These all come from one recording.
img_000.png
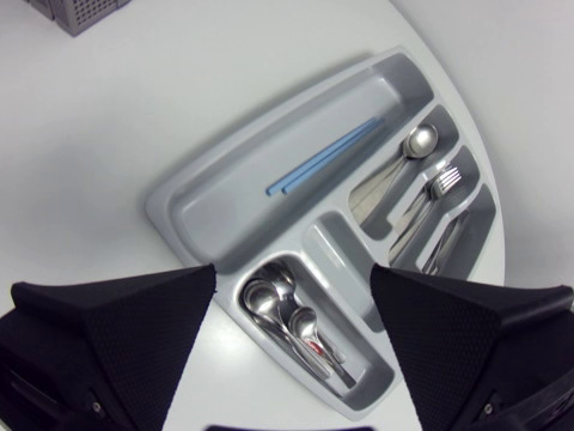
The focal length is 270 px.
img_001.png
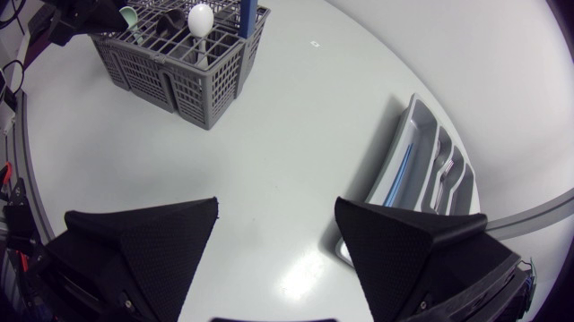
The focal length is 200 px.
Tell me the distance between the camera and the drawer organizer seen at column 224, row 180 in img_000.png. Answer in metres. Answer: 0.229
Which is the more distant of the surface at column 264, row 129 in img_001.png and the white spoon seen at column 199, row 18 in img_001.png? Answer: surface at column 264, row 129 in img_001.png
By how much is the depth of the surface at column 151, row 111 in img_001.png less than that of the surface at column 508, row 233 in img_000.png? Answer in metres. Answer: 0.280
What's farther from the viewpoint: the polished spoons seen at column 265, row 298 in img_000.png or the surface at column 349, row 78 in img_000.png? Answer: surface at column 349, row 78 in img_000.png
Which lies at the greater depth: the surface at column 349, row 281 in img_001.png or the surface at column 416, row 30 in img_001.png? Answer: surface at column 416, row 30 in img_001.png
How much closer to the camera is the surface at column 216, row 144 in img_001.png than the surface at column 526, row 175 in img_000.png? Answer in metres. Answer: 0.154
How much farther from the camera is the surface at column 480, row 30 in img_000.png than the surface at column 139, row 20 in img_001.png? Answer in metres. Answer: 0.158
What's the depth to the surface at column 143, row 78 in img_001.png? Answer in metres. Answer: 0.203
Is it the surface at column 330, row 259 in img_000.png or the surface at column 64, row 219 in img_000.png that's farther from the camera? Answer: surface at column 330, row 259 in img_000.png
